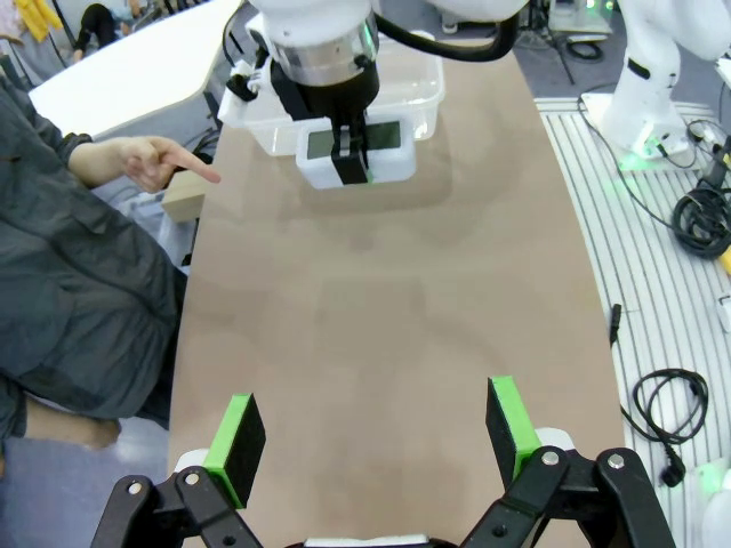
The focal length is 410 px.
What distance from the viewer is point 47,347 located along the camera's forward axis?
42.9cm

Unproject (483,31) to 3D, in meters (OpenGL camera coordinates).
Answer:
(0.717, 1.565, -2.214)

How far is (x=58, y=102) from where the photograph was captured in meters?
1.066

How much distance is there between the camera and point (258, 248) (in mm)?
613

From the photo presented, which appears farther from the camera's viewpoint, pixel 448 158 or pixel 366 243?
pixel 448 158

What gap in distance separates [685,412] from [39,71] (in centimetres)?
473.3

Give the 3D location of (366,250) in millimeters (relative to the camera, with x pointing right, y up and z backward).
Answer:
(-5, 43, -584)

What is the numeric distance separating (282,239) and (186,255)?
1.249 m

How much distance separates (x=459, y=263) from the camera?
554mm

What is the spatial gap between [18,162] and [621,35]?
121.91 inches

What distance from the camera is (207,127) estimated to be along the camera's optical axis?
2189 mm

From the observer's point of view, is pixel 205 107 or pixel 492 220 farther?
pixel 205 107

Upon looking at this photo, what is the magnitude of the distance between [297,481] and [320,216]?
0.377 metres

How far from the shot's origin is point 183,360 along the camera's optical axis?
21.75 inches

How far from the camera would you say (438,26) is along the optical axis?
231.8 cm

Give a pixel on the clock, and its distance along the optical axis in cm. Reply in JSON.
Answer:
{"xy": [394, 148], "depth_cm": 42.2}

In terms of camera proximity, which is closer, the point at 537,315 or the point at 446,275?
the point at 537,315

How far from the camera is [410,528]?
419mm
